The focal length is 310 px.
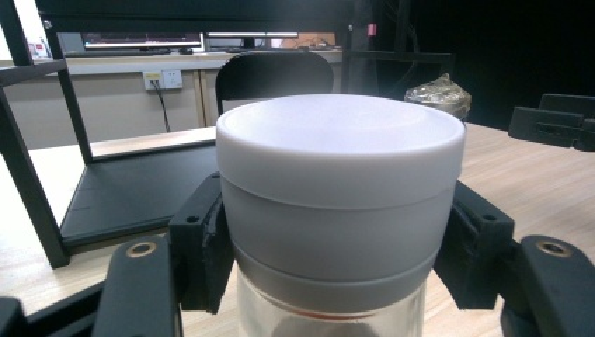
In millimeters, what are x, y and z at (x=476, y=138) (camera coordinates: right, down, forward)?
(314, -55, 533)

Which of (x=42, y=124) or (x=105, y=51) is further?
(x=105, y=51)

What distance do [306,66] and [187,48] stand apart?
3.045ft

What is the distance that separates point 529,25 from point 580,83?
0.273m

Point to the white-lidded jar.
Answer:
(340,174)

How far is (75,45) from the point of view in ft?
5.372

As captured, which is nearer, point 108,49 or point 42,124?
point 42,124

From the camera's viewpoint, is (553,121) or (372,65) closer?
(553,121)

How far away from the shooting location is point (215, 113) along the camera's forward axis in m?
1.761

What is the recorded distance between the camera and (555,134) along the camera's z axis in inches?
10.70

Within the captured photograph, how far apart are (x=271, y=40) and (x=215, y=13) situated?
1876mm

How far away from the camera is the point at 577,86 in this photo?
1035mm

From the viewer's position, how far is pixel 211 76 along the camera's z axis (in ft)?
5.580

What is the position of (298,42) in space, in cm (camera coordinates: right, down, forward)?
(0.4, -100.5, 241.4)

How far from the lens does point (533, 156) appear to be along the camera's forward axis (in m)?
0.438

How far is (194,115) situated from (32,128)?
0.713 meters

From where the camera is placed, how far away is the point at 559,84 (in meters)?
1.067

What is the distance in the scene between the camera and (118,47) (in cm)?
166.7
